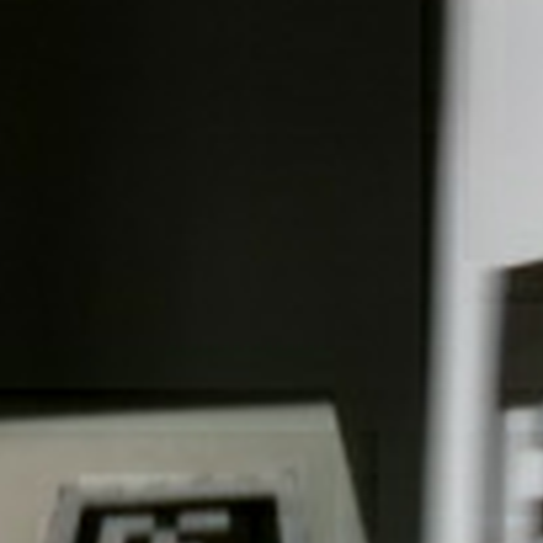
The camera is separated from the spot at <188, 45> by 6 inches.
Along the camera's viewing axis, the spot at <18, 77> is 5 inches out.
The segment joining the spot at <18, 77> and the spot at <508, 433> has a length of 4 inches.
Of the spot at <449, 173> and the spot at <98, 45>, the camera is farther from the spot at <449, 173>.
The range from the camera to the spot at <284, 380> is 6 inches.
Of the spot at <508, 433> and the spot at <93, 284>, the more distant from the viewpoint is the spot at <508, 433>.
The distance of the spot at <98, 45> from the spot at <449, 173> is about 3 inches.
